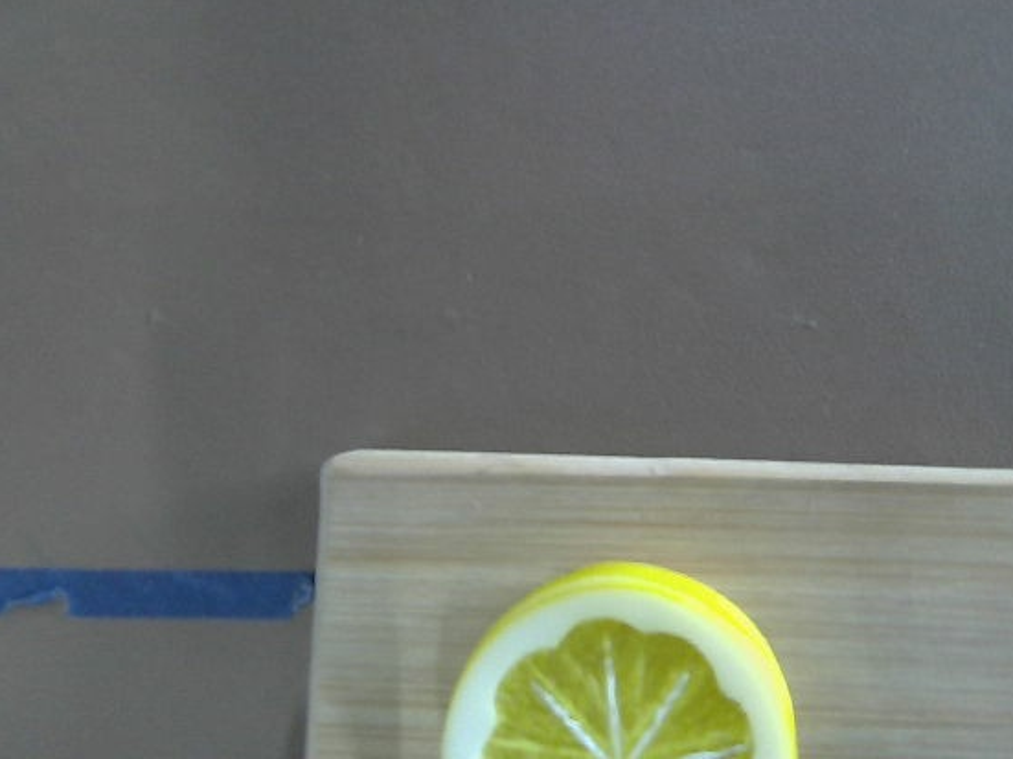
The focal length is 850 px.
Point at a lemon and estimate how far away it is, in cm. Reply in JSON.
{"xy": [618, 662], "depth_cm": 14.1}
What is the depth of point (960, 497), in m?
0.158
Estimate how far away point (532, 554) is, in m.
0.162
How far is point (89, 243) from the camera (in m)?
0.193
